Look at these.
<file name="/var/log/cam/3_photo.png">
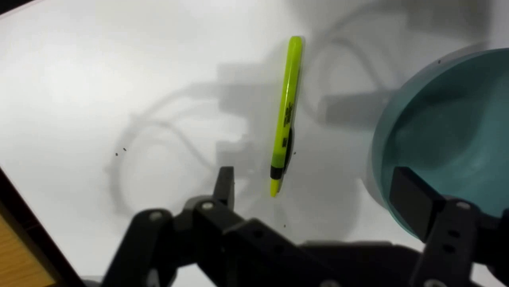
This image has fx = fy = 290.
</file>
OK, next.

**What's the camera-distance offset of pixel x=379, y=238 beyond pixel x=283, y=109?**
About 6.0 cm.

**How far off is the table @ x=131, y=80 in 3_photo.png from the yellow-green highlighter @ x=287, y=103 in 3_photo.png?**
About 14.4 cm.

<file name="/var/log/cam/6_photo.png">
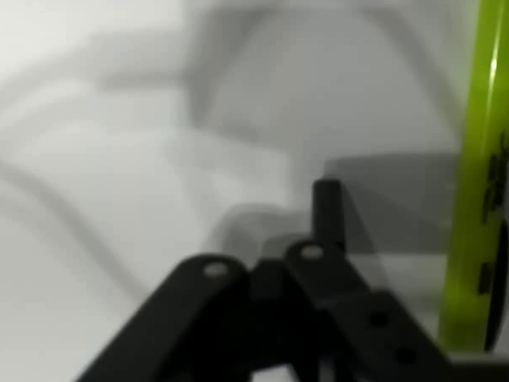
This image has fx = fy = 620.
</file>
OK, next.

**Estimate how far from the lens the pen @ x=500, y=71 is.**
About 14.0 cm.

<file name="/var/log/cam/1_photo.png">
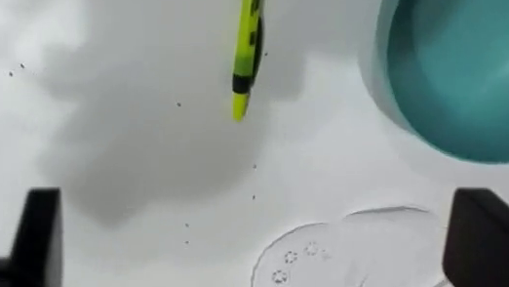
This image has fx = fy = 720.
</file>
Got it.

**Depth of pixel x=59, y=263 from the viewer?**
About 14.0 cm.

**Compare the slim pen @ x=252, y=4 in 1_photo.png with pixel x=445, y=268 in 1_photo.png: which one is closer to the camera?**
Pixel x=445, y=268 in 1_photo.png.

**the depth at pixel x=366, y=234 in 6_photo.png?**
About 16.5 cm.

